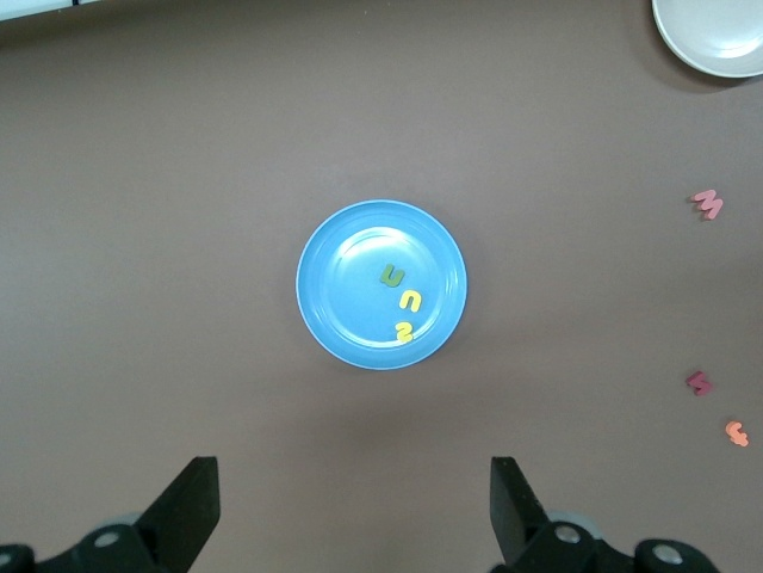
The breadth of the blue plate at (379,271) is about 19.7 centimetres.
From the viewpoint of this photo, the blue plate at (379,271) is 55.4 centimetres away.
